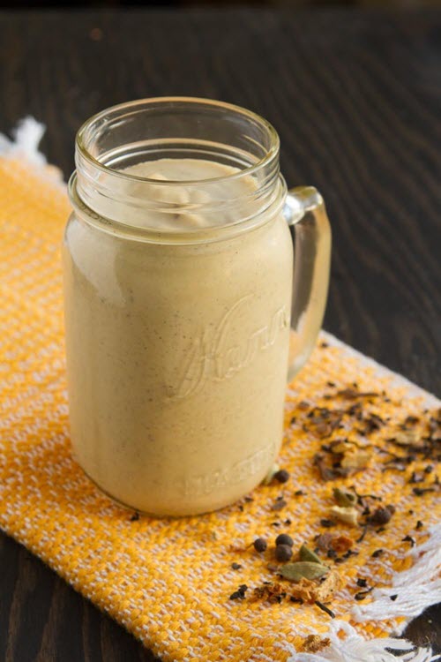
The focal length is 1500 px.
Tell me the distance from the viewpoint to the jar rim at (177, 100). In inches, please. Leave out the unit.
21.2

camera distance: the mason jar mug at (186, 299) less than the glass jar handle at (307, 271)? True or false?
true

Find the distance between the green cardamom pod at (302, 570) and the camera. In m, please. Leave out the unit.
0.525

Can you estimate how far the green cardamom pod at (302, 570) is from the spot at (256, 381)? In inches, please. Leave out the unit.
2.7

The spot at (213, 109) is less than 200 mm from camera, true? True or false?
false

